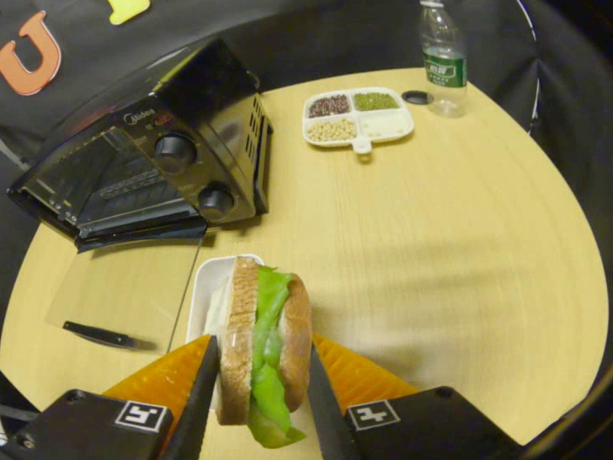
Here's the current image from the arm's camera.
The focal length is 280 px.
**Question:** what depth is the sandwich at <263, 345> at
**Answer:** The sandwich at <263, 345> sits about 0.113 m away.

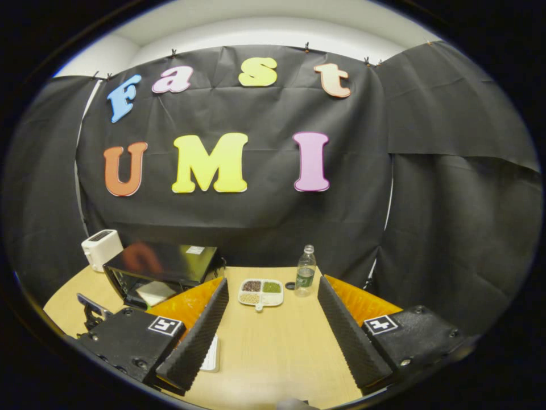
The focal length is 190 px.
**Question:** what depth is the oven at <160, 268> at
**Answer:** The oven at <160, 268> sits about 0.421 m away.

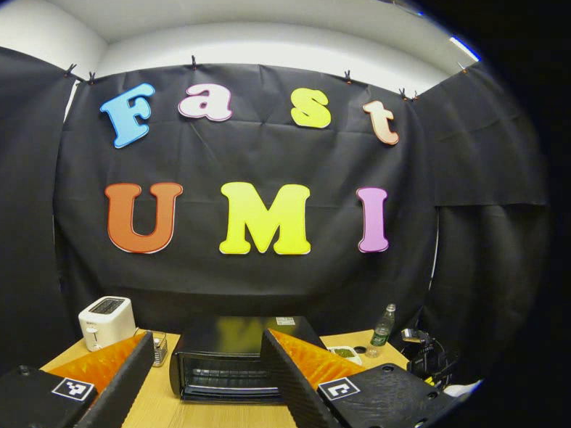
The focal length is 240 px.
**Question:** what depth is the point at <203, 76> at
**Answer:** The point at <203, 76> sits about 0.875 m away.

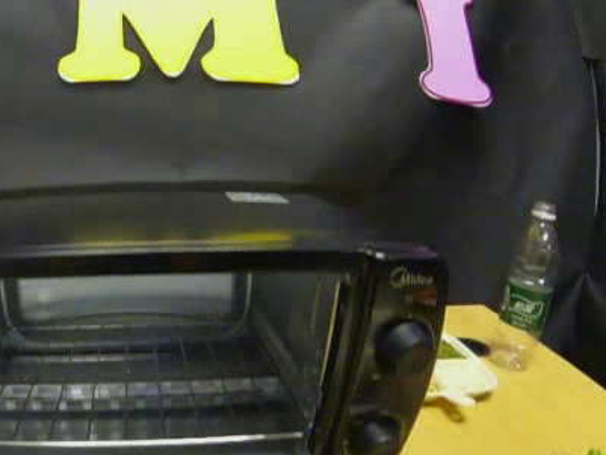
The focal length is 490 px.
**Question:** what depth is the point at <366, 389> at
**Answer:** The point at <366, 389> sits about 0.279 m away.

